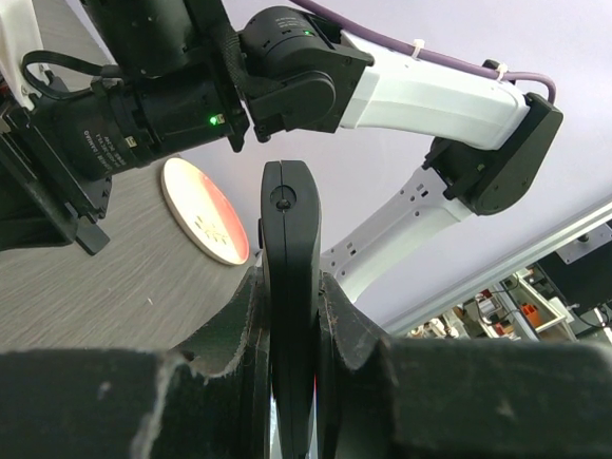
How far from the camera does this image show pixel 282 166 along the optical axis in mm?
101

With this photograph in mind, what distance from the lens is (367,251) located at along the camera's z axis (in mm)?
473

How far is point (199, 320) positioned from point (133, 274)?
0.11 m

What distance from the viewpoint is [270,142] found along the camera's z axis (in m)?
0.79

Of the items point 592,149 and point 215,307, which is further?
point 592,149

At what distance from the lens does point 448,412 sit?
0.103ft

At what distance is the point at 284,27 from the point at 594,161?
0.76 meters

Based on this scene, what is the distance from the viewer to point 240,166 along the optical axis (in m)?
0.81

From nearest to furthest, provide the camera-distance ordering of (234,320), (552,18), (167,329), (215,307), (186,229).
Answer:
(234,320)
(167,329)
(215,307)
(186,229)
(552,18)

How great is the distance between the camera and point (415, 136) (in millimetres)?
783

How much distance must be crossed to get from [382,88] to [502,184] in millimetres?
181

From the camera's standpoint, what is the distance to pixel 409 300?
87.3cm

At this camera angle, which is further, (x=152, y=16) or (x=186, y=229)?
(x=186, y=229)

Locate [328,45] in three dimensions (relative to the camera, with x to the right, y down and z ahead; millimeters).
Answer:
(14, -117, 261)

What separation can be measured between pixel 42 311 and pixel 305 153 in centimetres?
56.1

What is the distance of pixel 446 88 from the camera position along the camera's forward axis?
31.7 cm

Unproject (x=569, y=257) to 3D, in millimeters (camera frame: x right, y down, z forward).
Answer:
(597, 65, 935)

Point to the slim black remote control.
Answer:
(286, 209)
